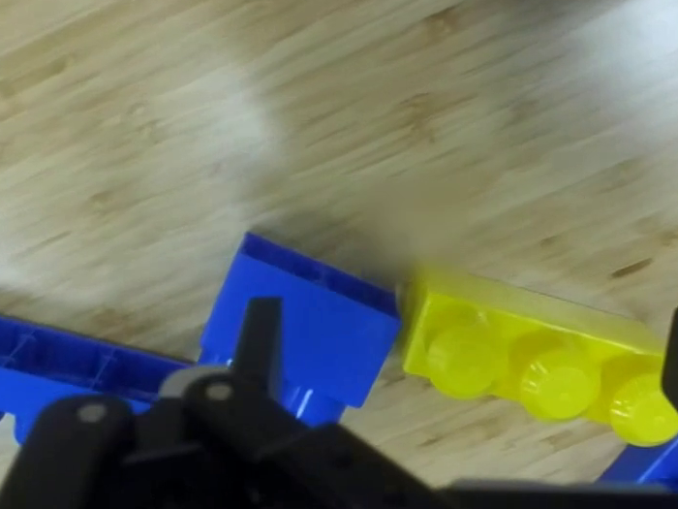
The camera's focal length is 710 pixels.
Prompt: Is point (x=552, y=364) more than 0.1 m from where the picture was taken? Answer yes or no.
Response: Yes.

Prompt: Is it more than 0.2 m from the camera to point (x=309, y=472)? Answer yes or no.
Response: No.

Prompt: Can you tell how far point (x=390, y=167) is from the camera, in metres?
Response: Approx. 0.269 m.

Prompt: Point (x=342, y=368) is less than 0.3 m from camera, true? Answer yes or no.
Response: Yes.

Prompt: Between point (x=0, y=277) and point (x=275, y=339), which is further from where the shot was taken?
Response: Point (x=0, y=277).

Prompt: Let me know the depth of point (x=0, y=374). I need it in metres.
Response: Approx. 0.249 m.

